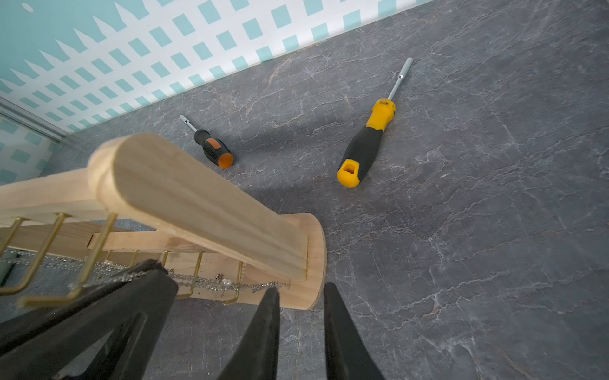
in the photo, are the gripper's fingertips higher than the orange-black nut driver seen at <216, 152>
No
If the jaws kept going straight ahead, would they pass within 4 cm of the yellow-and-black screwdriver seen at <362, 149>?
No
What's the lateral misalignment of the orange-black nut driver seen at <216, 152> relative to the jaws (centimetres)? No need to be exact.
Left by 12 cm
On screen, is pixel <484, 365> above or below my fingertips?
Below
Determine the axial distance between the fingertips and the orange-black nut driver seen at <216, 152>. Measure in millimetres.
238 mm
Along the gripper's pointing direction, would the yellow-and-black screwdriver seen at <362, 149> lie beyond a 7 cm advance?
Yes
